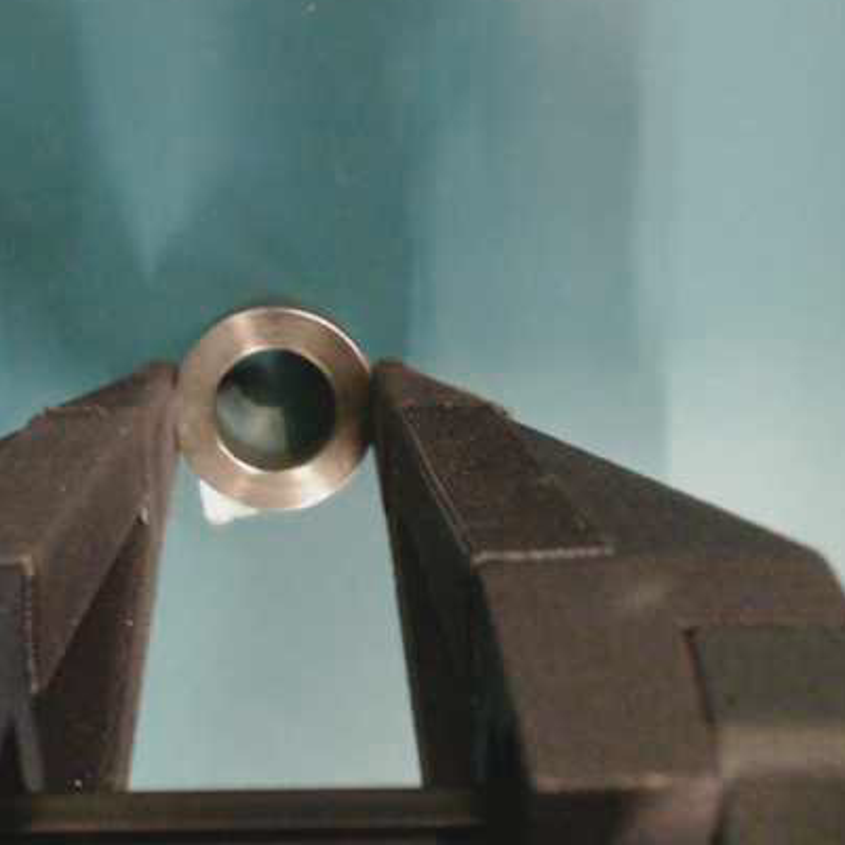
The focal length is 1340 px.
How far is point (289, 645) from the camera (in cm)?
16.1
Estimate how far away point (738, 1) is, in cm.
15.2
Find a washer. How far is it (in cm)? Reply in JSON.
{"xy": [274, 489], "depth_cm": 16.4}
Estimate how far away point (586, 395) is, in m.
0.159
